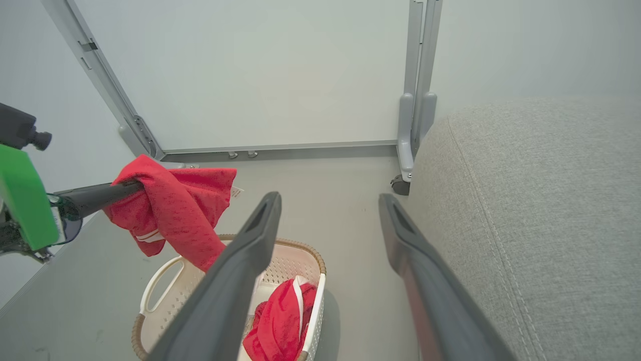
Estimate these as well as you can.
Of the seat at [540, 200] and the white wall panel at [261, 74], the one in front from the camera's view is the seat.
The distance from the camera to the point at [509, 21] comes out to 585 mm.
Of the point at [242, 52] and the held garment at [175, 205], the shallower in depth is the held garment at [175, 205].
The vector from the seat at [540, 200] to the white wall panel at [261, 74] has a length of 753 mm.
The point at [60, 12] sits deeper in the scene than the point at [489, 262], by 424 mm.
The real-world distance between the point at [509, 21] and the held garment at [175, 205] is approximately 823 mm.
The distance between the lens and the point at [165, 161] is 1019 mm.
Looking through the camera, the point at [236, 55] is about 738 mm away.
